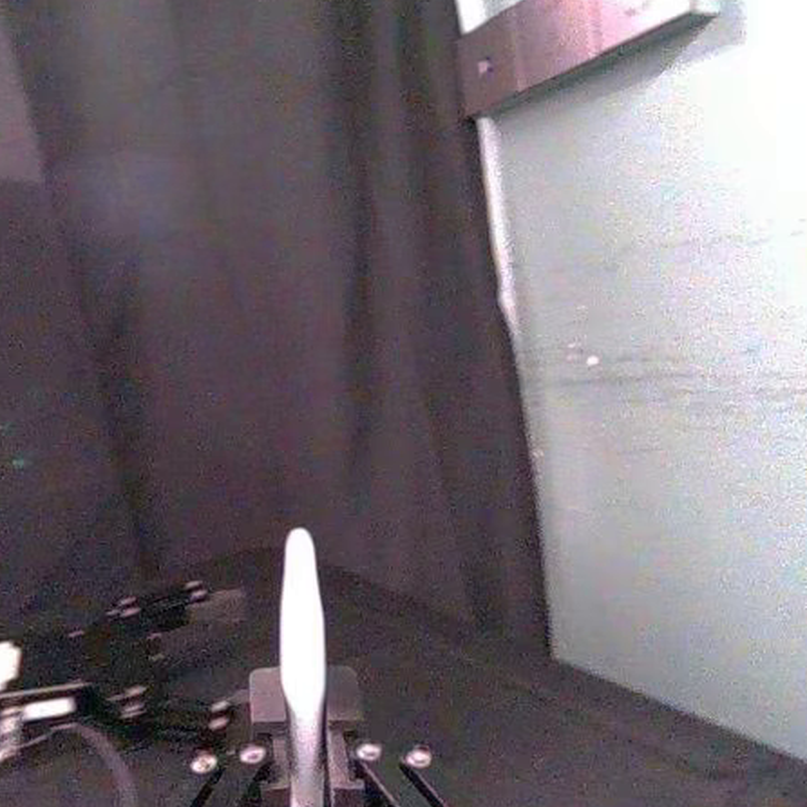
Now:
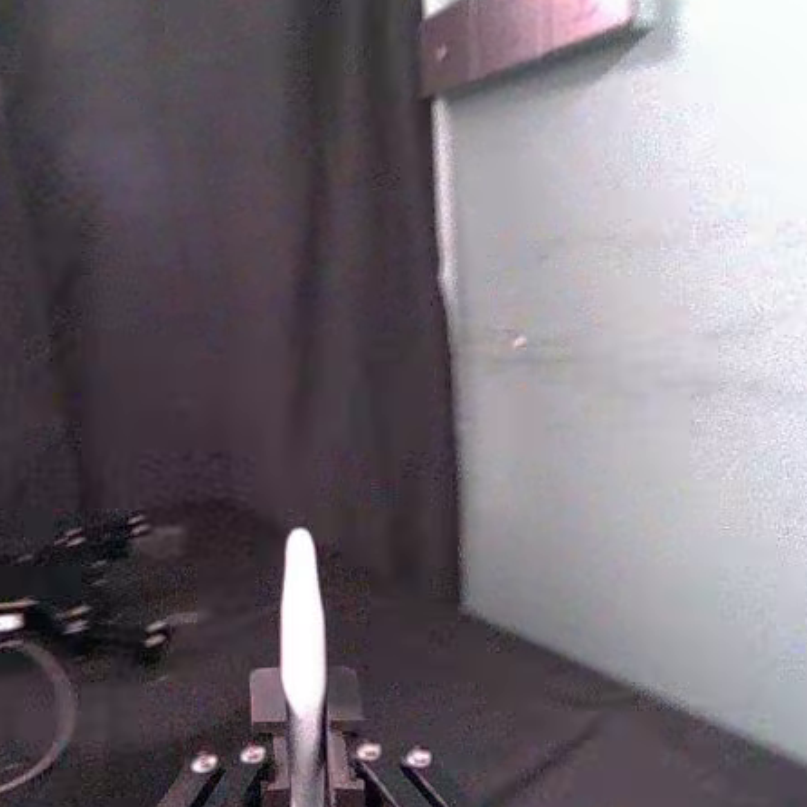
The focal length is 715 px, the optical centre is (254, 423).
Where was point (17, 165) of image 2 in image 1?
[58, 222]
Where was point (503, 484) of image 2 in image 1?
[586, 514]
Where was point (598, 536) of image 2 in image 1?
[699, 567]
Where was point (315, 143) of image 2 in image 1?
[358, 173]
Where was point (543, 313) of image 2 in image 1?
[616, 329]
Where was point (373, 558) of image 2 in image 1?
[450, 600]
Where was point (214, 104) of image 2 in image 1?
[251, 143]
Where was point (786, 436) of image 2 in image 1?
out of view
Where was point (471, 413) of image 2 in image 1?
[544, 440]
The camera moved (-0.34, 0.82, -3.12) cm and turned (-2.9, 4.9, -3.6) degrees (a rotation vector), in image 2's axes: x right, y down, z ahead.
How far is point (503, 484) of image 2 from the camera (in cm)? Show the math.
In image 1: (586, 514)
Lens distortion: small
With the camera's turn undone = (586, 514) rotated by (2.9, -4.9, 3.6) degrees = (508, 493)
Disparity in y = 493 - 484 = 9 px, too small to triangulate
Depth ≈ 89.0 cm
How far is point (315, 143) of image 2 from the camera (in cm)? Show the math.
In image 1: (358, 173)
Lens distortion: small
With the camera's turn undone = (358, 173) rotated by (2.9, -4.9, 3.6) degrees = (314, 140)
Disparity in y = 140 - 143 = -3 px, too small to triangulate
Depth ≈ 85.6 cm
